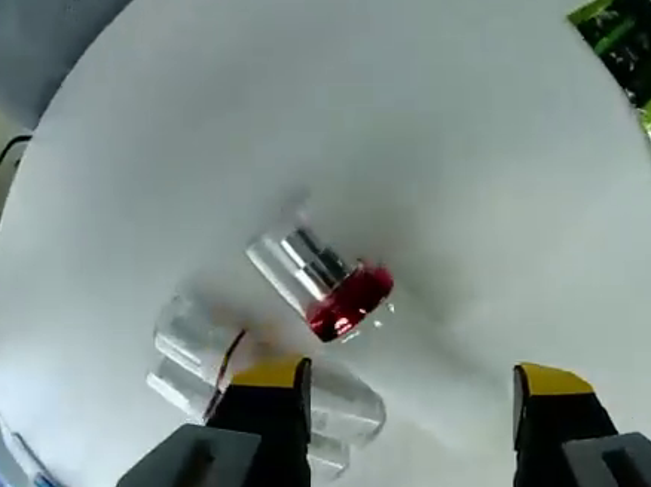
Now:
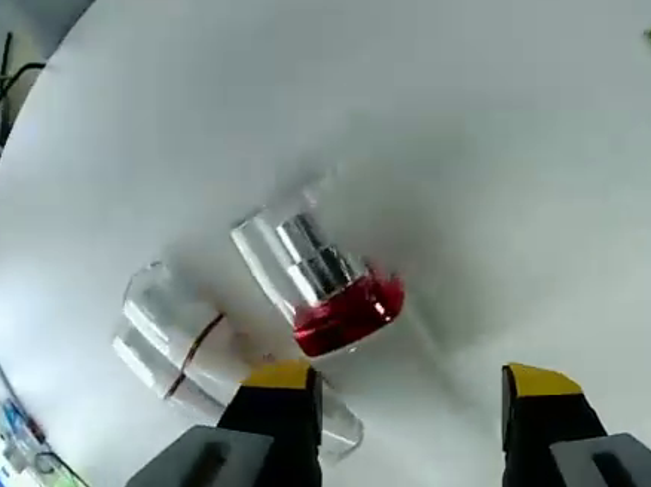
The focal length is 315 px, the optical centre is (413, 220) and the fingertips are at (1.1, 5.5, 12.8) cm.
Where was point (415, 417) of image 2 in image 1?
[427, 389]
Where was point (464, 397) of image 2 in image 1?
[467, 363]
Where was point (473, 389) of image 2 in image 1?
[473, 355]
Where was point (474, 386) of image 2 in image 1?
[474, 352]
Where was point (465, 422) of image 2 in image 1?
[474, 388]
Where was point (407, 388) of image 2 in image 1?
[414, 362]
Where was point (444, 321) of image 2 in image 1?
[434, 296]
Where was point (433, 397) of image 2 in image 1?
[439, 367]
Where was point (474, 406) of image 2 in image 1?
[479, 371]
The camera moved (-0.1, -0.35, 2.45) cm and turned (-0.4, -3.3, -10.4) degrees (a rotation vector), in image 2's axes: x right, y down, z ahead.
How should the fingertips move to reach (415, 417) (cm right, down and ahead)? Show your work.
In image 1: (427, 389)
Lens distortion: too large to triangulate
Depth by eye ≈ 13.9 cm
Right of the camera ≈ 0.1 cm
Down from the camera ≈ 10.1 cm
Offset = (right, down, depth) - fingertips = (0.1, 10.1, 13.9) - (1.1, 5.5, 12.8) = (-1.0, 4.6, 1.1) cm
Between the fingers? no
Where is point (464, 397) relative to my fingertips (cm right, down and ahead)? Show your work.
In image 1: (467, 363)
Lens distortion: too large to triangulate
Depth by eye ≈ 13.9 cm
Right of the camera ≈ 2.5 cm
Down from the camera ≈ 8.9 cm
Offset = (right, down, depth) - fingertips = (2.5, 8.9, 13.9) - (1.1, 5.5, 12.8) = (1.4, 3.4, 1.1) cm
Between the fingers? no
